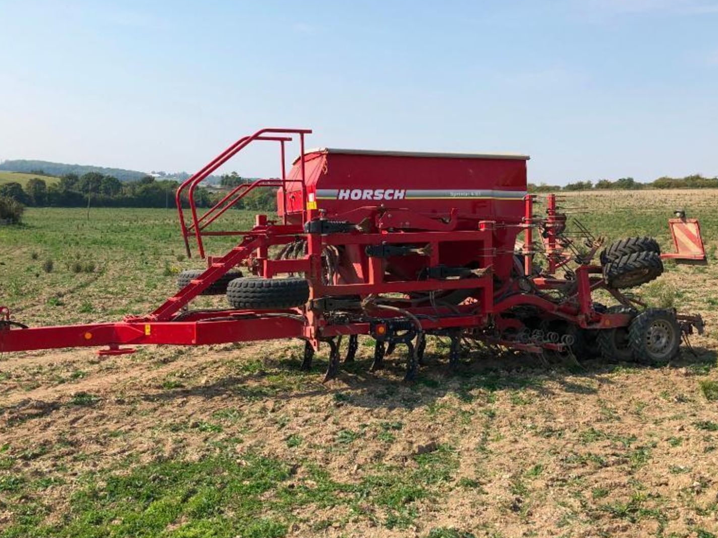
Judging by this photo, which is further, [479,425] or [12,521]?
[479,425]

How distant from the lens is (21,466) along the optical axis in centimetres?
620

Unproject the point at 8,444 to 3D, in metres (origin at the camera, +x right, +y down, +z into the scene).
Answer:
(-3.17, 1.59, 6.66)

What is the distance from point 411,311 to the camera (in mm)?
9517

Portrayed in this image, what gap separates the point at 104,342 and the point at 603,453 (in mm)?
5197

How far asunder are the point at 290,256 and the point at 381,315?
1.68m

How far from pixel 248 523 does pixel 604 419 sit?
13.2 ft

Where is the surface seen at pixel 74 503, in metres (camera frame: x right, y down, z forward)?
(-2.12, 1.75, 5.48)

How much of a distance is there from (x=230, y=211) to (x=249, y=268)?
5242 cm

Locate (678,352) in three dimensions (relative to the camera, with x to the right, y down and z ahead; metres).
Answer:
(4.33, 1.13, 10.20)

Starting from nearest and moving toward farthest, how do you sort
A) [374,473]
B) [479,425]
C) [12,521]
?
[12,521], [374,473], [479,425]

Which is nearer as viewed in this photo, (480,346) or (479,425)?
(479,425)

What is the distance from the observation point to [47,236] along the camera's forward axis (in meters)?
43.0

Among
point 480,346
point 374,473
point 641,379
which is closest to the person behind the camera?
point 374,473

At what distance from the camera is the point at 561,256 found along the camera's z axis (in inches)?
402

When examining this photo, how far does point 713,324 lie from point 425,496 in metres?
8.94

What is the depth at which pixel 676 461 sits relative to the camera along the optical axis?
6278 mm

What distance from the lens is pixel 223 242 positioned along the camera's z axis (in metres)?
33.9

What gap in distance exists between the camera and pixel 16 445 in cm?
667

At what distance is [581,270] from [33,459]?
699 cm

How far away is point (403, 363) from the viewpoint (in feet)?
33.7

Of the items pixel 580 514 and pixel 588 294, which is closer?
pixel 580 514

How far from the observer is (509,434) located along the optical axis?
7.14 metres
